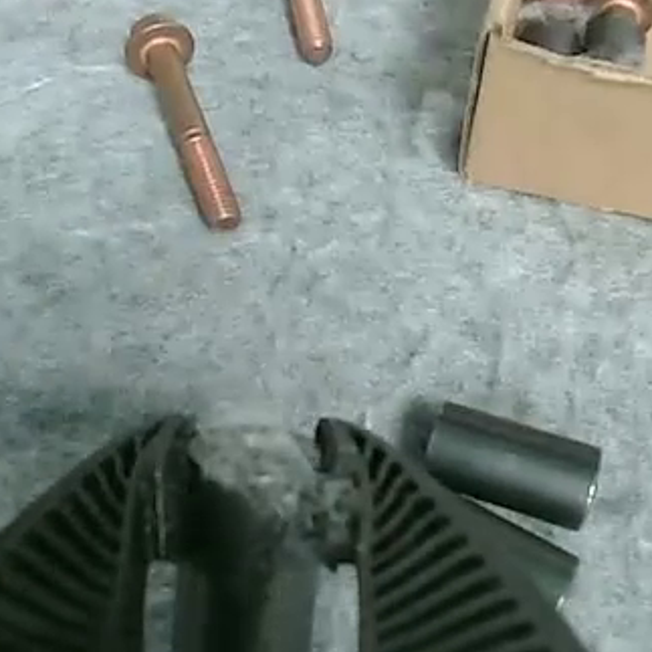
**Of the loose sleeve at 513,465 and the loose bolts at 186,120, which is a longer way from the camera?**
Of the loose sleeve at 513,465 and the loose bolts at 186,120, the more remote from the camera is the loose bolts.

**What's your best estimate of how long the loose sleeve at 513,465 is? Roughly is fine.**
Measured along its longest side, the loose sleeve at 513,465 is about 4 centimetres.

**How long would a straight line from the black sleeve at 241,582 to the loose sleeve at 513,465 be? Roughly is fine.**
The loose sleeve at 513,465 lies at a distance from the black sleeve at 241,582 of about 9 centimetres.

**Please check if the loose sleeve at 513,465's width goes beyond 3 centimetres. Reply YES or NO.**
NO

